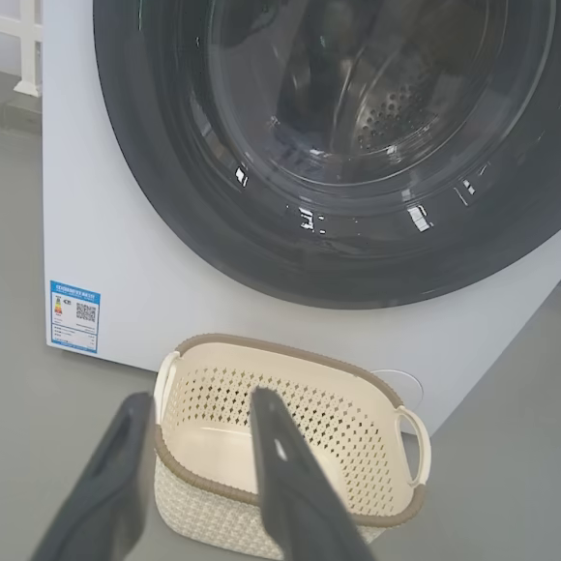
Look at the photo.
the small blue label grasp width - 6.5 centimetres
the basket-the white washing machine closer to camera - The white washing machine
the small blue label depth estimate - 57.7 centimetres
